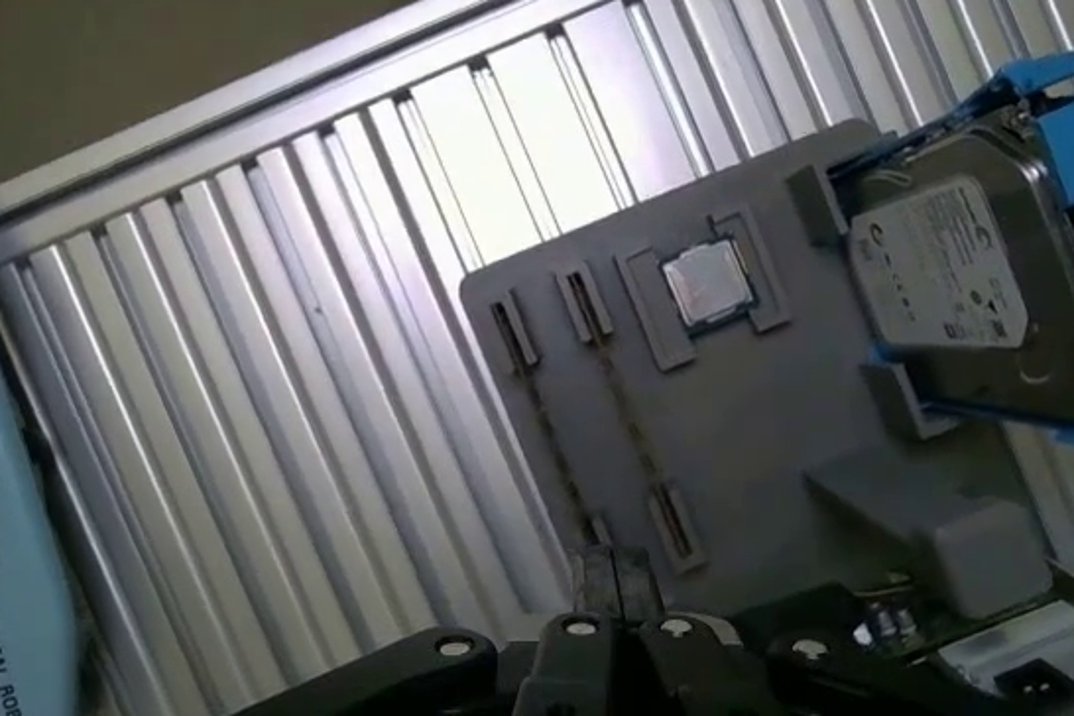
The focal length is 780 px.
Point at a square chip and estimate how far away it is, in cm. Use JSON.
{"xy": [709, 286], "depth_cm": 34.7}
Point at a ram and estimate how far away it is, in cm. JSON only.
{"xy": [559, 437], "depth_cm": 36.0}
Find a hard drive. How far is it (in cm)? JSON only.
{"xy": [980, 274], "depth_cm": 25.5}
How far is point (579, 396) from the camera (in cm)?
35.9
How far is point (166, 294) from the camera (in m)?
0.369
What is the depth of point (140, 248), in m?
0.367
